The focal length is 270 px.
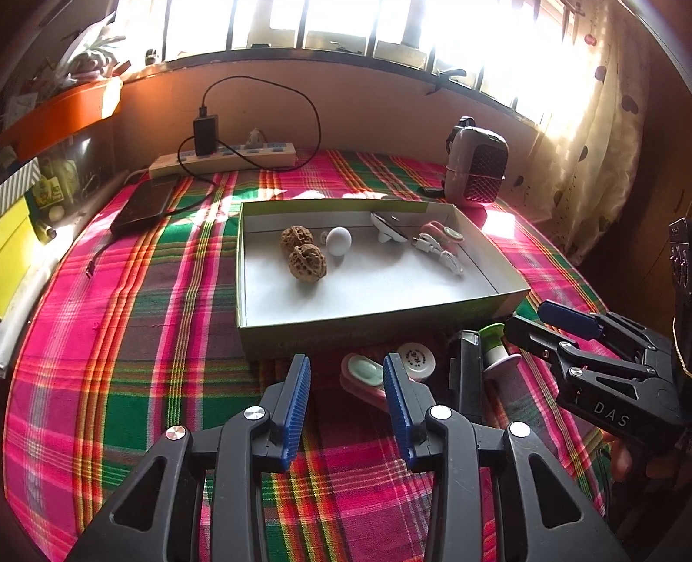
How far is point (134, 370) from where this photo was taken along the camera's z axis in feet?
0.435

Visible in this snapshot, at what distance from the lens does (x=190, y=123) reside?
1.310 ft

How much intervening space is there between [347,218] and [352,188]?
0.390ft

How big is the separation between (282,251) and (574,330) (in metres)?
0.252

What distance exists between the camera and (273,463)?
0.062 metres

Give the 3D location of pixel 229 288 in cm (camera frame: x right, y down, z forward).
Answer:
(-9.3, 0.5, 20.0)

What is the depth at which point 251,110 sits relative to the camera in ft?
1.398

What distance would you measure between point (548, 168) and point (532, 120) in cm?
15.3

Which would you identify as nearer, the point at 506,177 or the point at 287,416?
the point at 287,416

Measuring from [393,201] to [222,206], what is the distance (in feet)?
0.655

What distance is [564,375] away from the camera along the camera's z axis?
0.095 meters

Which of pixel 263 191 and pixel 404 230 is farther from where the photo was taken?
pixel 263 191

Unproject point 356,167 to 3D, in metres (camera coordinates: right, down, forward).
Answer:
(0.019, -0.203, 0.452)

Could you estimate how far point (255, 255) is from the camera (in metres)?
0.230

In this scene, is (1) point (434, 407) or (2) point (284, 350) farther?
(2) point (284, 350)

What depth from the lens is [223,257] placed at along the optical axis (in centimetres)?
22.4

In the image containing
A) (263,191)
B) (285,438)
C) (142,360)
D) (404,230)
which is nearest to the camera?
(285,438)

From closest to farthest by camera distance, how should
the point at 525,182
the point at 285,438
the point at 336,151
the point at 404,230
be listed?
the point at 285,438, the point at 404,230, the point at 336,151, the point at 525,182

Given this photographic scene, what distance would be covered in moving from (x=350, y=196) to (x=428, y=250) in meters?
0.140

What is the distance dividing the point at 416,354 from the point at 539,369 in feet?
0.435

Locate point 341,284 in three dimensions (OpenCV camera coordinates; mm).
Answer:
(-4, 3, 220)

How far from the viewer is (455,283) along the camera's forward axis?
0.245 metres

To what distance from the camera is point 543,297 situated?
0.258 meters
